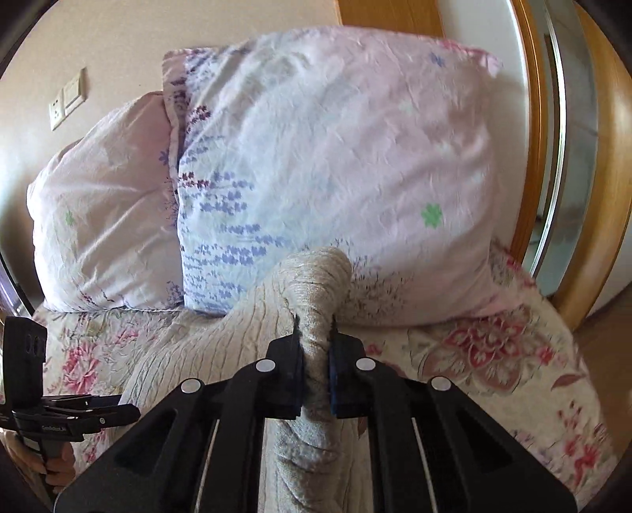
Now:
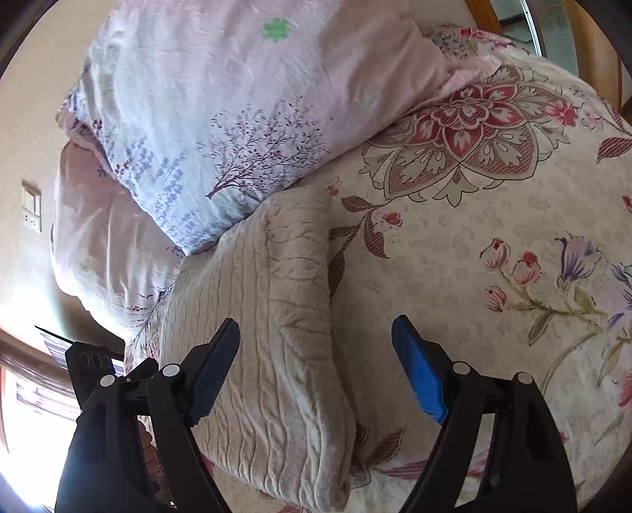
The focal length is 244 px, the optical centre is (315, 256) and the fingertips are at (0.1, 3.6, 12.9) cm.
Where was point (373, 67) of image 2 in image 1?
[461, 281]
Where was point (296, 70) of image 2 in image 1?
[423, 259]
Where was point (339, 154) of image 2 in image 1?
[395, 325]
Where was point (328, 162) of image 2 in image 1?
[382, 327]
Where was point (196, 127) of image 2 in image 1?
[316, 235]
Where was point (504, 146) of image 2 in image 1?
[502, 370]
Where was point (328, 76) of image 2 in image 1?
[437, 275]
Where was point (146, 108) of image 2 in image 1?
[277, 165]
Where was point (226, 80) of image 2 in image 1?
[374, 223]
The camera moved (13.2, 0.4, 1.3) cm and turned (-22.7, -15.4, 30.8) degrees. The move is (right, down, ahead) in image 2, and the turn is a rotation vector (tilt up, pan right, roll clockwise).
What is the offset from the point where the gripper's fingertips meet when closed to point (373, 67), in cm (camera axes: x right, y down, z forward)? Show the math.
In image 1: (461, 281)
Lens distortion: too large to triangulate
Depth by eye ≈ 14.3 cm
Right of the camera ≈ 4.5 cm
Down from the camera ≈ -14.6 cm
From the fingertips = (right, down, depth) − fingertips = (4.5, -14.6, 14.3) − (0.1, 3.6, 12.9) = (4.4, -18.2, 1.4) cm
Would closing now pinch that exact spot? no
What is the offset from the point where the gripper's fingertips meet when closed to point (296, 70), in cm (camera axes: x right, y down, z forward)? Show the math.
In image 1: (423, 259)
Lens distortion: too large to triangulate
Depth by eye ≈ 14.4 cm
Right of the camera ≈ -1.4 cm
Down from the camera ≈ -14.0 cm
From the fingertips = (right, down, depth) − fingertips = (-1.4, -14.0, 14.4) − (0.1, 3.6, 12.9) = (-1.5, -17.6, 1.5) cm
Would closing now pinch that exact spot? no
